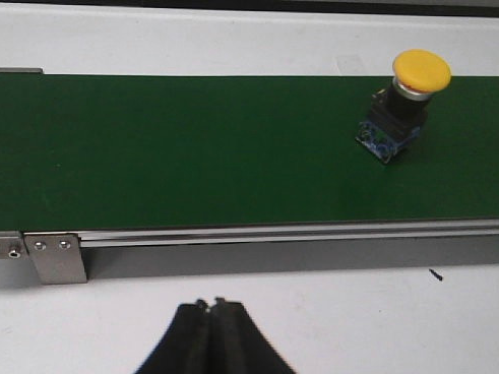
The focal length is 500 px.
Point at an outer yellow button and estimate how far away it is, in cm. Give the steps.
Position in the image: (422, 70)
Opposite edges: (393, 70), (450, 70)
Apparent size = 450 - 393 = 57 px
Physical size ~ 3.7 cm
Depth = focal length * physical size / apparent size = 500 * 3.7 / 57 = 32.5 cm
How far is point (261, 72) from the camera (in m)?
0.53
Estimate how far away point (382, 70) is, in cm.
54.9
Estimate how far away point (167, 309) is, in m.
0.38
